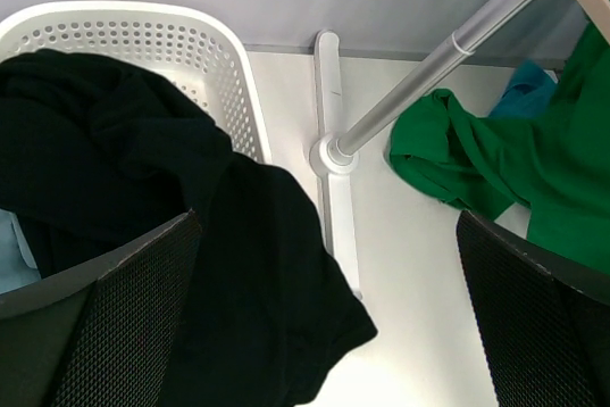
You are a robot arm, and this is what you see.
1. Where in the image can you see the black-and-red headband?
This photo doesn't show any black-and-red headband.
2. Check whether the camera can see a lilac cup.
No.
3. Would a 50 centimeters advance of the TCP along its approach vector fall short of the white basket @ (134, 34)?
No.
